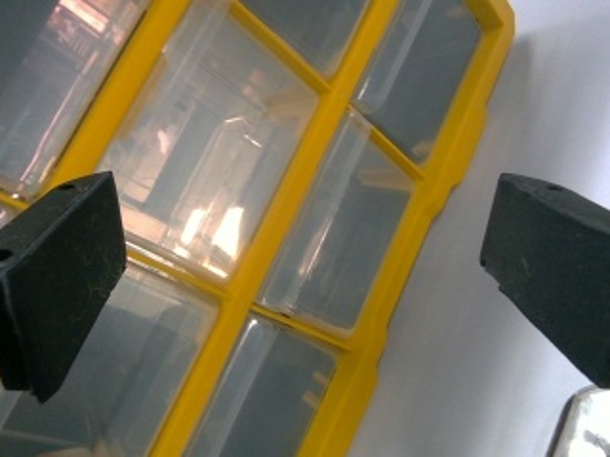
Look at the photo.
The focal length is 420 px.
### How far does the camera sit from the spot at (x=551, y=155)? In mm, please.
252 mm

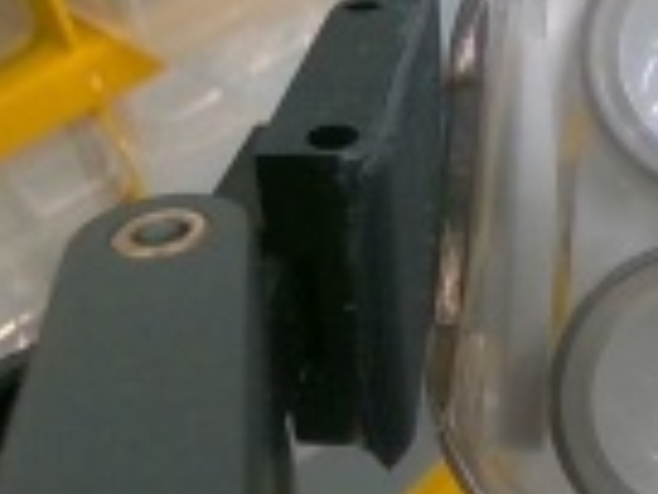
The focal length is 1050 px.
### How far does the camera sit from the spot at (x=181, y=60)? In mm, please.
226 mm

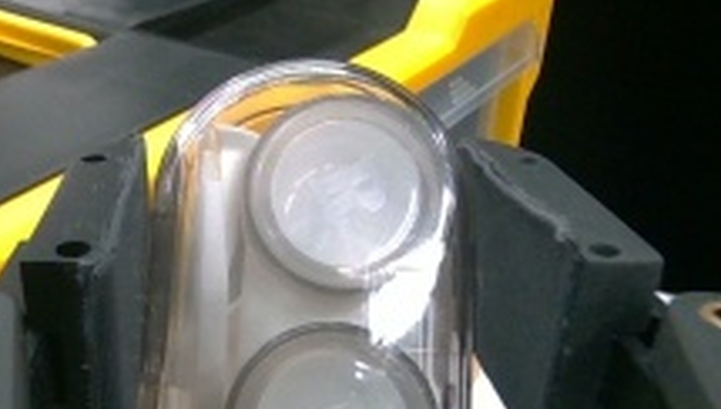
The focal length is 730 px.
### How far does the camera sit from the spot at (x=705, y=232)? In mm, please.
1128 mm

